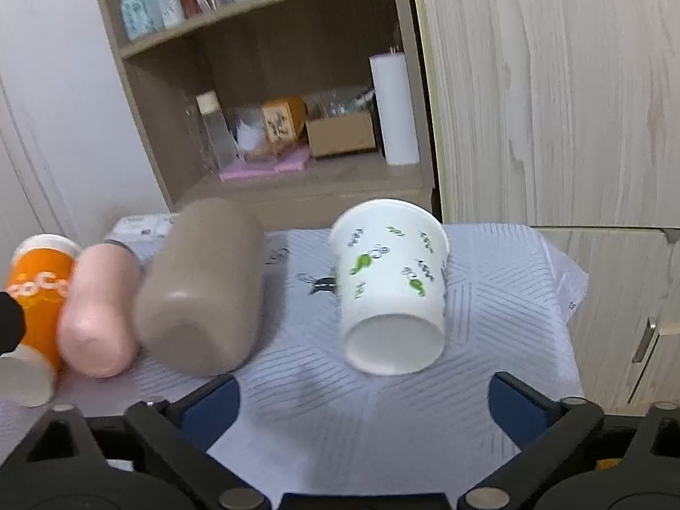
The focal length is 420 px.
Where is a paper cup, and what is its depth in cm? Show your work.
Location: (391, 249)
Edges: (385, 198), (402, 373)
Apparent size = sqrt((402 - 385)^2 + (373 - 198)^2) = 176 px
Physical size: about 9.8 cm
Depth = focal length * physical size / apparent size = 420 * 9.8 / 176 = 23.4 cm
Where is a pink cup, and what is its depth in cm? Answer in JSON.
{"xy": [95, 337], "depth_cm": 22.6}
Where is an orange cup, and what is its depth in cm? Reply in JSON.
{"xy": [21, 375], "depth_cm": 22.3}
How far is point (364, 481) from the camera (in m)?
0.18
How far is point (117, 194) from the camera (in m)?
1.17
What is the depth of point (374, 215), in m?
0.23
